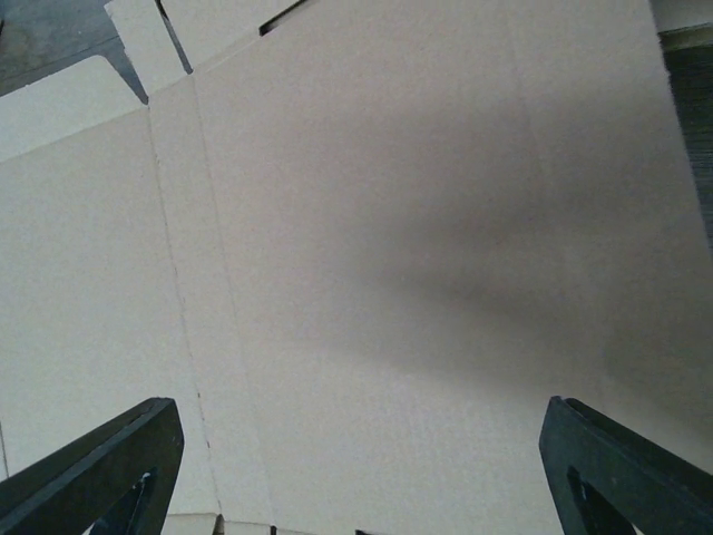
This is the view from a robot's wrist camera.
range to the spot at (160, 287): 21.8 cm
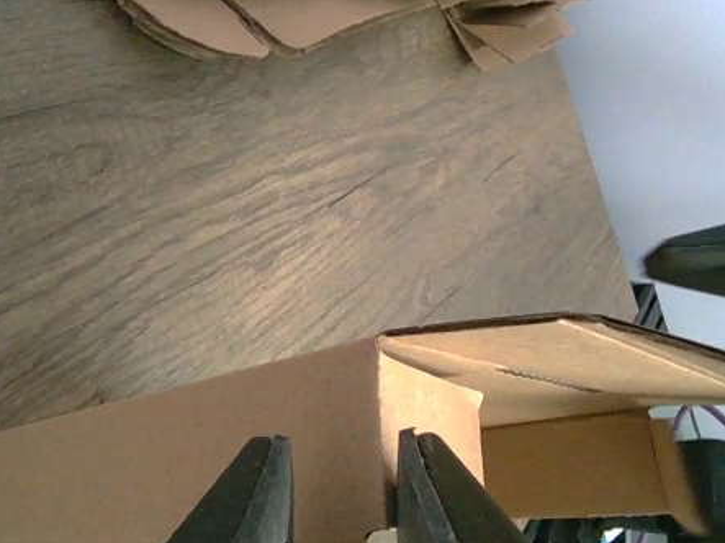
range to the spot at (247, 108): 34.9 cm
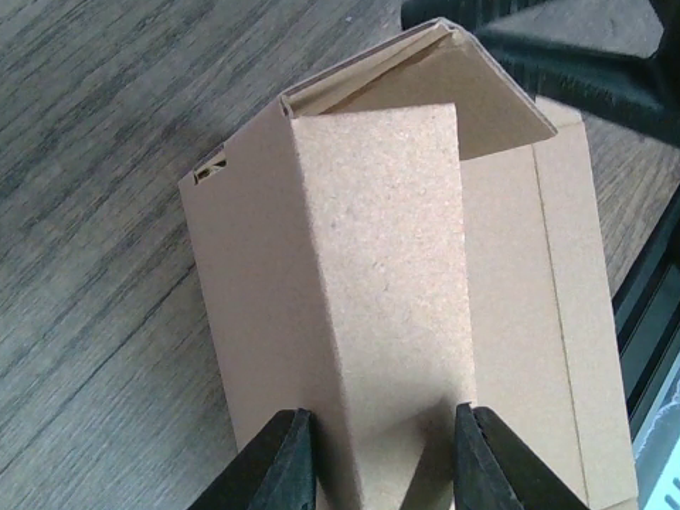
range to the spot at (33, 240): 18.1 cm
